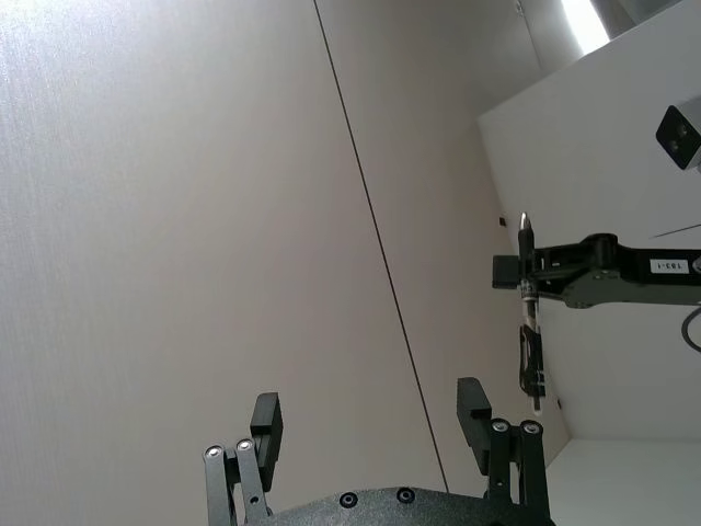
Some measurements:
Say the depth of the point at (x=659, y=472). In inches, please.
26.2 inches.

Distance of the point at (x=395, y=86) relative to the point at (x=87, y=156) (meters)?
0.526 meters.

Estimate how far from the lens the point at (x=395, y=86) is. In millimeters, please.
745 millimeters.

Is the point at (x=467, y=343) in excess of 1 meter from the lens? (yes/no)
No.

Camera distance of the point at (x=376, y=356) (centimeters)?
54.6 centimeters.

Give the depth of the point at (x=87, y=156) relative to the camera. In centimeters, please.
37.0 centimeters.

